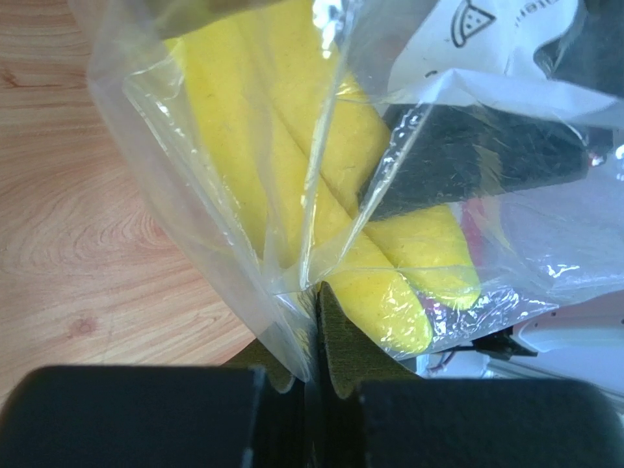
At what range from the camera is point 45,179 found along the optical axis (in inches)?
9.05

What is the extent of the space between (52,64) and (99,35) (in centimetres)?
3.0

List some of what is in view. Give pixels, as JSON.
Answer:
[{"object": "bananas", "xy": [285, 147]}]

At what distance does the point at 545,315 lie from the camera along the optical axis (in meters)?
0.499

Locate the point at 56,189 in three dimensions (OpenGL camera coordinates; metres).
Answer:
(-0.142, 0.025, -0.234)

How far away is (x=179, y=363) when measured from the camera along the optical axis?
31.5cm

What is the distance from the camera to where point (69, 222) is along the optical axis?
242 millimetres

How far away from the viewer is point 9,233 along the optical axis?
8.68 inches

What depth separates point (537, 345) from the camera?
52.2 cm

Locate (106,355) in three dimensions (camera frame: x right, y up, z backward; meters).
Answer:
(-0.132, -0.078, -0.270)

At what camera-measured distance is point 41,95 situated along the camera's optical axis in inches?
8.78

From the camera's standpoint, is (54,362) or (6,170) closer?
(6,170)

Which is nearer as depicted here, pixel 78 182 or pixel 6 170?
pixel 6 170

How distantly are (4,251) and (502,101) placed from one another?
246 millimetres

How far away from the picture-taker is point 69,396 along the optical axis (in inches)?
1.33

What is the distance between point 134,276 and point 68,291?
0.041 m

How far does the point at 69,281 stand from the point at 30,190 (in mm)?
56

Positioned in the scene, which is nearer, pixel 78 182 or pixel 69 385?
pixel 69 385
